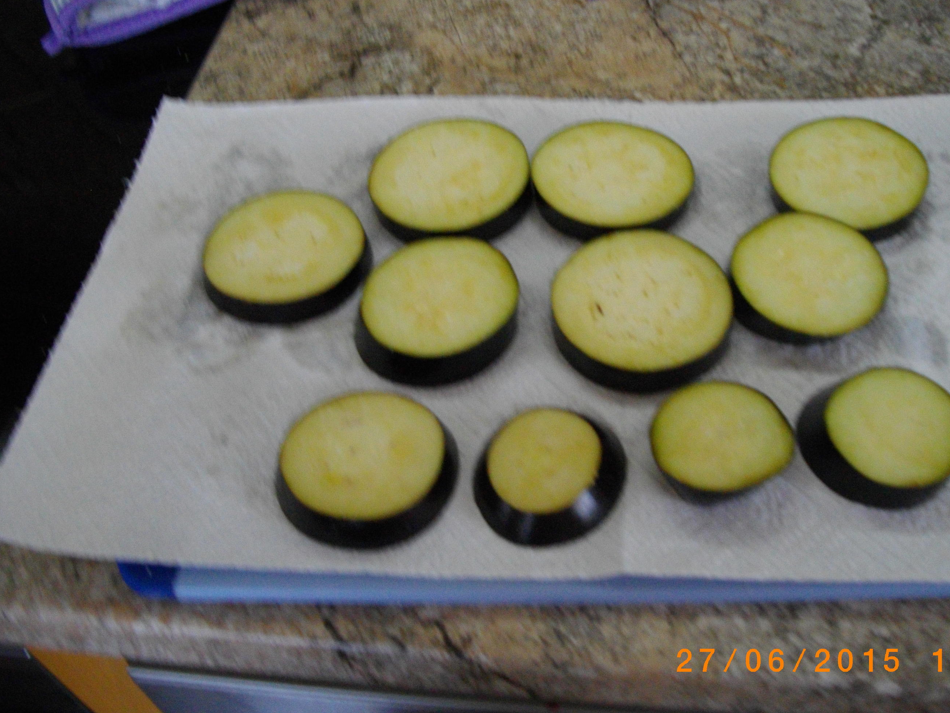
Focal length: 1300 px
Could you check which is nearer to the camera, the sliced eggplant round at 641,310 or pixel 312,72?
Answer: The sliced eggplant round at 641,310 is nearer.
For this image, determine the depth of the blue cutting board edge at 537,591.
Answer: Maybe 50.6 centimetres.
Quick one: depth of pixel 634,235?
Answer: Around 59.5 centimetres.
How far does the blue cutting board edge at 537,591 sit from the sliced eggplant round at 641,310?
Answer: Around 13.5 centimetres.
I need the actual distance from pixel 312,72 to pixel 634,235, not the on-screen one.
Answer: Approximately 24.0 centimetres.
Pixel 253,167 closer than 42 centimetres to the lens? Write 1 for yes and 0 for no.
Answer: 0
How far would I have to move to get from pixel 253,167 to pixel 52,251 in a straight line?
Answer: Straight line: 10.6 centimetres.
